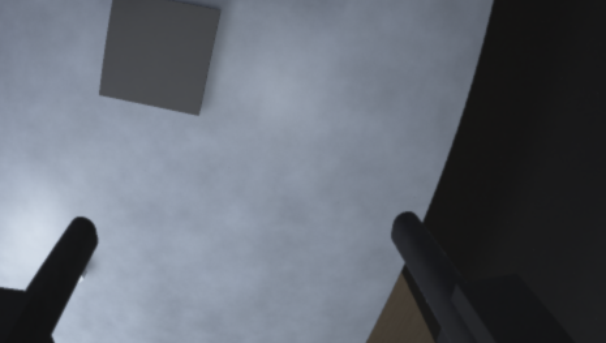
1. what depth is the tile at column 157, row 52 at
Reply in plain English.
The distance from the camera to the tile at column 157, row 52 is 0.297 m.
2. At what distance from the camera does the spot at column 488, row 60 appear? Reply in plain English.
The spot at column 488, row 60 appears at a camera distance of 0.683 m.
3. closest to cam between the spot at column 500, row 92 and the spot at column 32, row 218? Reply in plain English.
Between the spot at column 500, row 92 and the spot at column 32, row 218, the one closer to the camera is the spot at column 32, row 218.
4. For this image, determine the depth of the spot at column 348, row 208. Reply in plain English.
The spot at column 348, row 208 sits 0.386 m from the camera.
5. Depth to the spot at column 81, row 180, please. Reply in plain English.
From where the picture was taken, the spot at column 81, row 180 is about 0.342 m away.
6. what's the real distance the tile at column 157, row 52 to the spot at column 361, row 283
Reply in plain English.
The vector from the tile at column 157, row 52 to the spot at column 361, row 283 has a length of 0.310 m.
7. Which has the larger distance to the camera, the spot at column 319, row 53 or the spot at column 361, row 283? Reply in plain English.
Of the spot at column 319, row 53 and the spot at column 361, row 283, the camera is farther from the spot at column 361, row 283.
